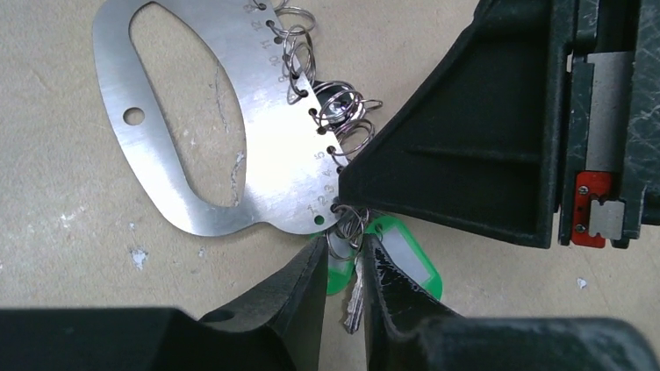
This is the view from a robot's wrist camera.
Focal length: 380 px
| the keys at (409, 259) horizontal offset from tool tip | 1 inch to the right. |
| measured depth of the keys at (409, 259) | 7 inches. |
